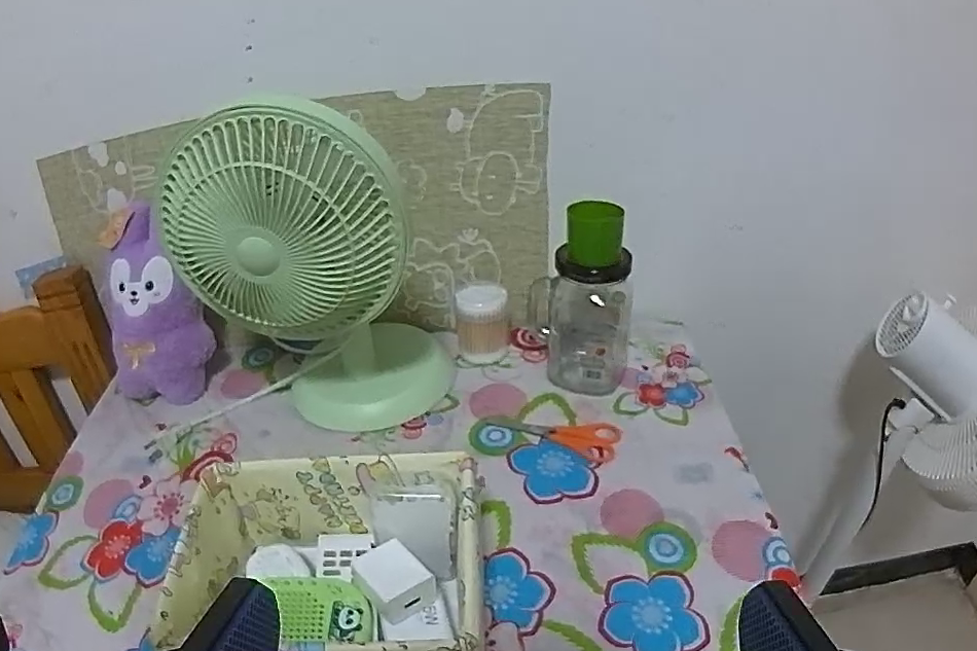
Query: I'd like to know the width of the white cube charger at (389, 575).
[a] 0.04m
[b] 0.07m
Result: [a] 0.04m
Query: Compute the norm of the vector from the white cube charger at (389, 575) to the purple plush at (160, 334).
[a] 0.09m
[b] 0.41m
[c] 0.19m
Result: [b] 0.41m
